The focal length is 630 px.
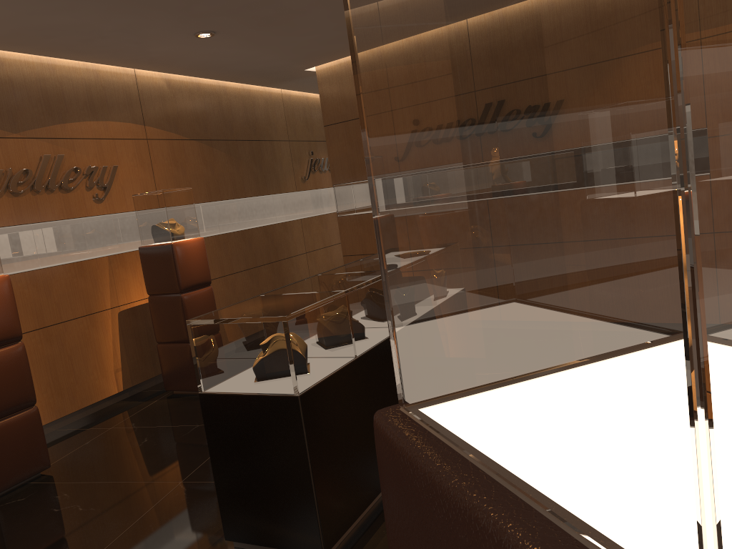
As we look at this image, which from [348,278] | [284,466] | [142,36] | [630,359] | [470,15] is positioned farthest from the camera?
[142,36]

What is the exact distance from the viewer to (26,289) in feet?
18.0

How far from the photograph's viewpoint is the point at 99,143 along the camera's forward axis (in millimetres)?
6276

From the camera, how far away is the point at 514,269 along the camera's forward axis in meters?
0.41

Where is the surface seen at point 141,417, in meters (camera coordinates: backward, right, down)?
(-5.73, -2.03, 1.29)

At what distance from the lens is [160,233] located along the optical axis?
6.04 metres

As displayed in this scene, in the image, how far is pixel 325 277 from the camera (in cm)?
401

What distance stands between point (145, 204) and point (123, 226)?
0.59 m

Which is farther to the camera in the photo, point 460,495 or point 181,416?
point 181,416

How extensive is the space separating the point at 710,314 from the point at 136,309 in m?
6.77

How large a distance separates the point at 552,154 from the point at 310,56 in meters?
7.31

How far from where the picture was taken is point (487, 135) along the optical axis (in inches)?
16.3

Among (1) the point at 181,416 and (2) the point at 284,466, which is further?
(1) the point at 181,416

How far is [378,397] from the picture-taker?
11.8ft

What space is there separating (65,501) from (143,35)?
3.79 meters

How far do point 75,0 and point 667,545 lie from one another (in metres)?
5.06

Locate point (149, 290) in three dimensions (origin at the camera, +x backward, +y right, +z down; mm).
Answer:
(-6198, -2114, 157)

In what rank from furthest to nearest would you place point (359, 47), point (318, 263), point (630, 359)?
point (318, 263)
point (359, 47)
point (630, 359)

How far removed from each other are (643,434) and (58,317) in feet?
20.2

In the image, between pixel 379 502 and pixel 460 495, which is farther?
pixel 379 502

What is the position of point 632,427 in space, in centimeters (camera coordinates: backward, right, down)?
(-33, 14, 8)

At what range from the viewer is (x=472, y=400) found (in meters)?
0.50

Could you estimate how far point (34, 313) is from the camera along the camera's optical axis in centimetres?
554
